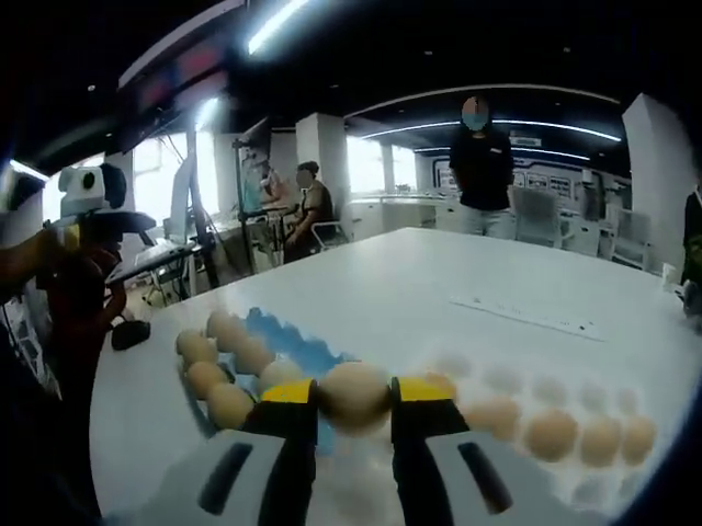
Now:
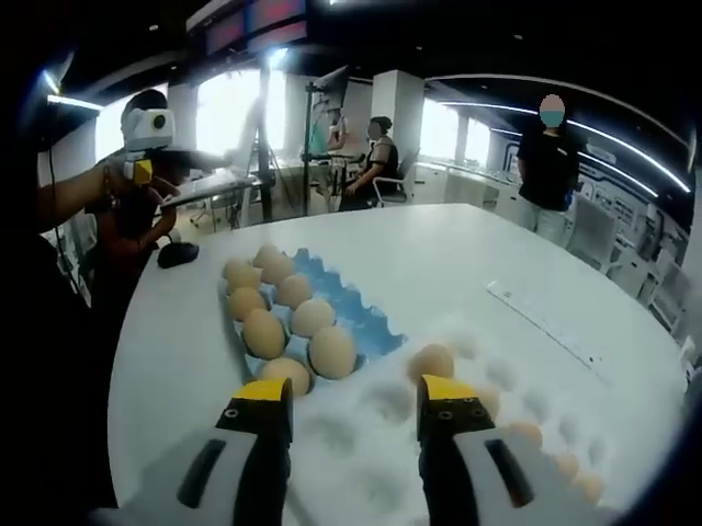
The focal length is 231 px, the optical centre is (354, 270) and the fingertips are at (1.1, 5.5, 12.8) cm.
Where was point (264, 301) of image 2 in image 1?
[226, 374]
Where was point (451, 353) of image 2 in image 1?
[447, 379]
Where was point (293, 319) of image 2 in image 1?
[259, 387]
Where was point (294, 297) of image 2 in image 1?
[256, 362]
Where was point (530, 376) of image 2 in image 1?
[529, 367]
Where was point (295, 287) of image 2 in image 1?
[254, 351]
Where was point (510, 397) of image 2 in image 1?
[520, 396]
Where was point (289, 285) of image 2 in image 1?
[247, 350]
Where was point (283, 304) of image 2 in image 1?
[246, 372]
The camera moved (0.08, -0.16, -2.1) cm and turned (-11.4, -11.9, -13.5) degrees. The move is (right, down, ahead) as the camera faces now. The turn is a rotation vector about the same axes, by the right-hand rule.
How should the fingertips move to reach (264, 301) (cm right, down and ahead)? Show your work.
In image 1: (226, 374)
Lens distortion: too large to triangulate
Depth by eye ≈ 23.2 cm
Right of the camera ≈ -9.5 cm
Down from the camera ≈ 3.3 cm
From the fingertips = (right, down, depth) − fingertips = (-9.5, 3.3, 23.2) − (1.1, 5.5, 12.8) = (-10.6, -2.2, 10.4) cm
Between the fingers? no
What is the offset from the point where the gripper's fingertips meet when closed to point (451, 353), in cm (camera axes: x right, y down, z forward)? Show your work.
In image 1: (447, 379)
Lens distortion: too large to triangulate
Depth by eye ≈ 17.2 cm
Right of the camera ≈ 8.1 cm
Down from the camera ≈ 6.9 cm
From the fingertips = (right, down, depth) − fingertips = (8.1, 6.9, 17.2) − (1.1, 5.5, 12.8) = (7.0, 1.4, 4.4) cm
Between the fingers? no
